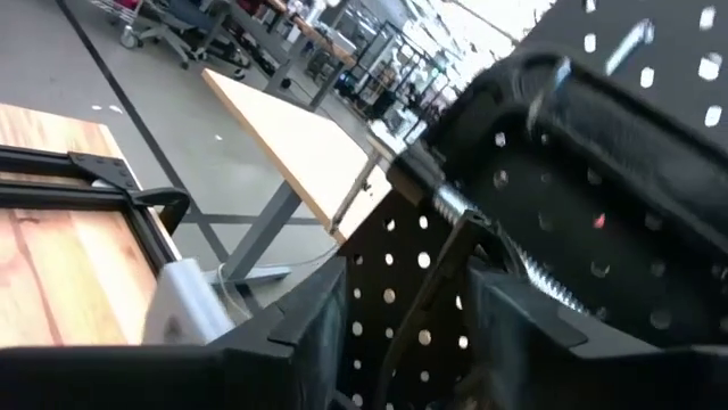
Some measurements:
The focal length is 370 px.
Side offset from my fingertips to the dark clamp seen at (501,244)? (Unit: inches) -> right 1.6
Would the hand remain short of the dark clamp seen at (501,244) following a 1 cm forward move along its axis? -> yes
